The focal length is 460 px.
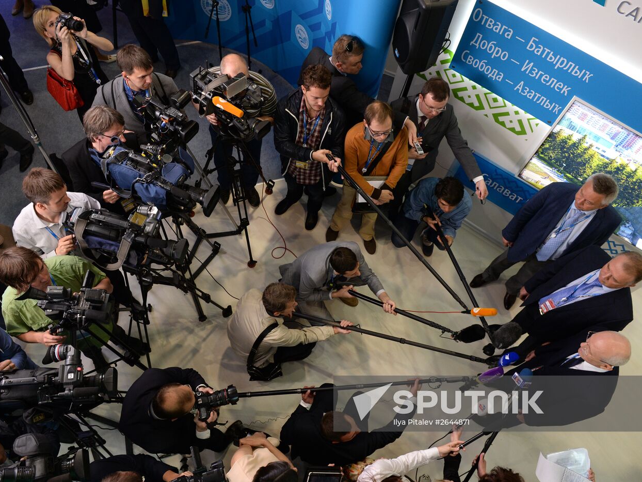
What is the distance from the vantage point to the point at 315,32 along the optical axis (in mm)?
4508

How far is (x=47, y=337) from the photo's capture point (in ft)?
8.50

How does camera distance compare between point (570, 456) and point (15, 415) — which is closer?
point (15, 415)

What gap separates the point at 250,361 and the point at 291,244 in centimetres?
142

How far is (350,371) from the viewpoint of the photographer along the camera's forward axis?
3.73 meters

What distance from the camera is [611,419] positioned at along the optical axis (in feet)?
12.3

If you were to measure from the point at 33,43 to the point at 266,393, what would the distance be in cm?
526

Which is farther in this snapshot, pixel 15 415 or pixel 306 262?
pixel 306 262

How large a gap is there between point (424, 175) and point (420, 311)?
128 cm

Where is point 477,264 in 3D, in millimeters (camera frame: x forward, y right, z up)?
(4422, 1502, -229)

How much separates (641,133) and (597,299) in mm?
1224

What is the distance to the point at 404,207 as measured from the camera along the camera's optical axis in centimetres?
418

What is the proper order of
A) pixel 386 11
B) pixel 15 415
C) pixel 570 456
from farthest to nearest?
pixel 386 11 → pixel 570 456 → pixel 15 415

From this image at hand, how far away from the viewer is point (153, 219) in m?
2.61

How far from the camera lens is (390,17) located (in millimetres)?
3661

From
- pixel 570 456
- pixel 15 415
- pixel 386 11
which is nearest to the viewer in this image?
pixel 15 415

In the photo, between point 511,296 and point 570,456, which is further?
point 511,296

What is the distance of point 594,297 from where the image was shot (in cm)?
306

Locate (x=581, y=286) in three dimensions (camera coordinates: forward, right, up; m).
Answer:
(3.14, 1.76, -0.31)

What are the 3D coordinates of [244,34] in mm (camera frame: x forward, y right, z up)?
(5464, -919, 2480)

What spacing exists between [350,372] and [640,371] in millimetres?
2523

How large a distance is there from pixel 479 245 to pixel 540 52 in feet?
6.09

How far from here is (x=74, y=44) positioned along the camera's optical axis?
137 inches
